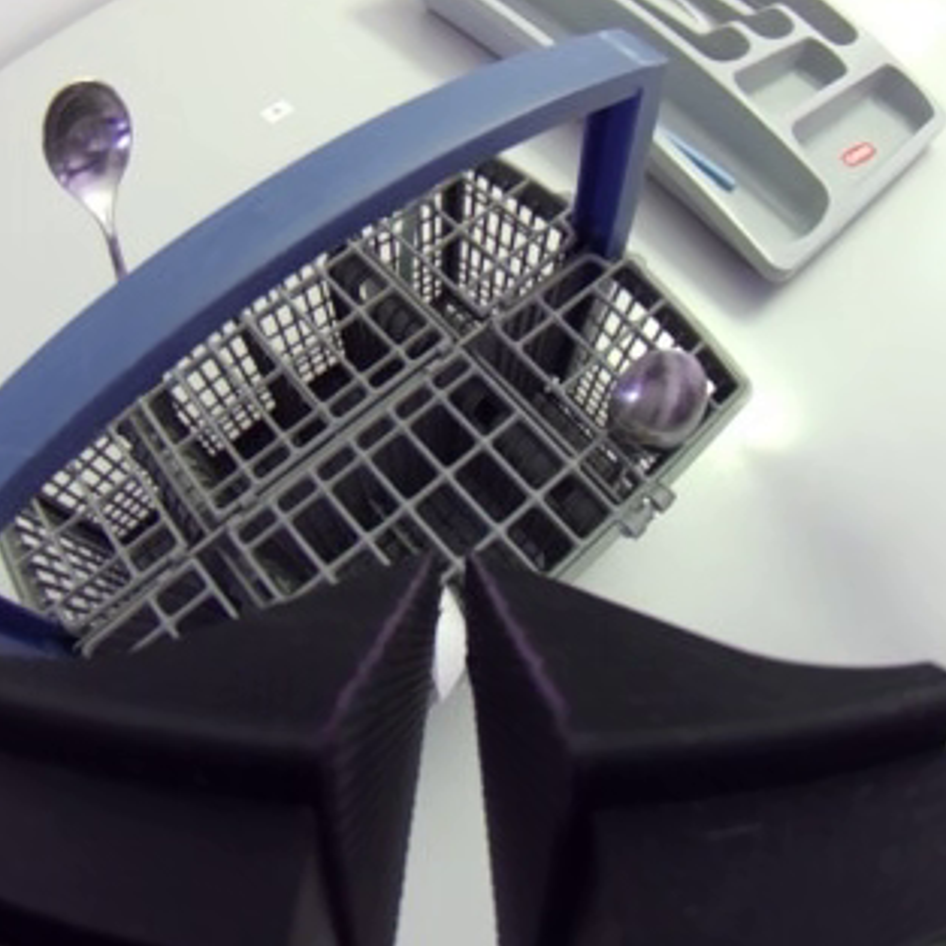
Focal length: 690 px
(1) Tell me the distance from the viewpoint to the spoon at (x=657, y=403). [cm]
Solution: It's about 18.4 cm away.
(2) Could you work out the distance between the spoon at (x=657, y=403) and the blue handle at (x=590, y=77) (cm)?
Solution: 9.1 cm or so.
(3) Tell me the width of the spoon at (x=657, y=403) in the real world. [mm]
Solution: It's about 25 mm across.
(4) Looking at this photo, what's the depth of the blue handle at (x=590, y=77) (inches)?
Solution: Roughly 5.2 in.
